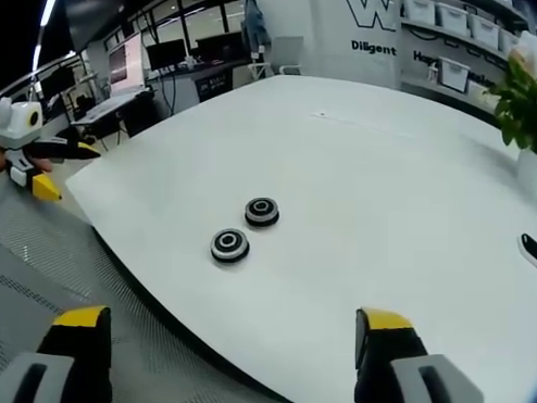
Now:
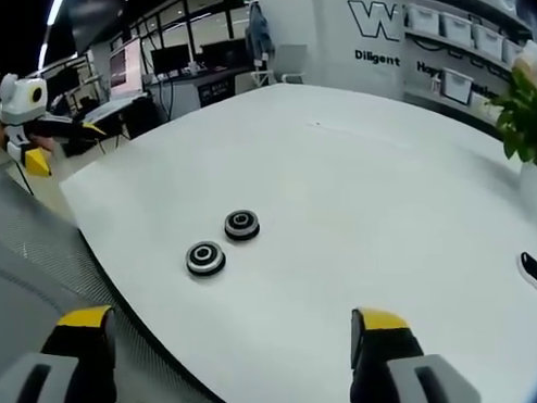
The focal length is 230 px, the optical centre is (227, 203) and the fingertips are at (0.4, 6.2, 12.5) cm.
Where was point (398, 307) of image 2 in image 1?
[403, 299]
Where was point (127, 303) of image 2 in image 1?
[150, 294]
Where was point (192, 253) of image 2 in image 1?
[217, 240]
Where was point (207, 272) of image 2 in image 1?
[232, 258]
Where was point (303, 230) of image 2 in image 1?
[319, 217]
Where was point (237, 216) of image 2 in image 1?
[257, 203]
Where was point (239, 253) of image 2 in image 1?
[261, 240]
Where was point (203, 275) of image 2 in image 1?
[228, 262]
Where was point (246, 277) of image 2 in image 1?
[267, 265]
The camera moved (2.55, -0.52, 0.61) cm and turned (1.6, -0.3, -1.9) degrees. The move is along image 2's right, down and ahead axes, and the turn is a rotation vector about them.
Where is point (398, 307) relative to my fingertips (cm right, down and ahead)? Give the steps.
In image 1: (403, 299)
Lens distortion: too large to triangulate
Depth: about 16.7 cm
Right of the camera: about 17.3 cm
Down from the camera: about 10.5 cm
From the fingertips = (right, down, depth) - fingertips = (17.3, 10.5, 16.7) - (0.4, 6.2, 12.5) = (16.9, 4.3, 4.2) cm
Would closing now pinch that exact spot? no
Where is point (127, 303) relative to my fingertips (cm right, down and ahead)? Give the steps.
In image 1: (150, 294)
Lens distortion: too large to triangulate
Depth: about 23.7 cm
Right of the camera: about -11.8 cm
Down from the camera: about 11.9 cm
From the fingertips = (right, down, depth) - fingertips = (-11.8, 11.9, 23.7) - (0.4, 6.2, 12.5) = (-12.2, 5.7, 11.2) cm
Would closing now pinch that exact spot? no
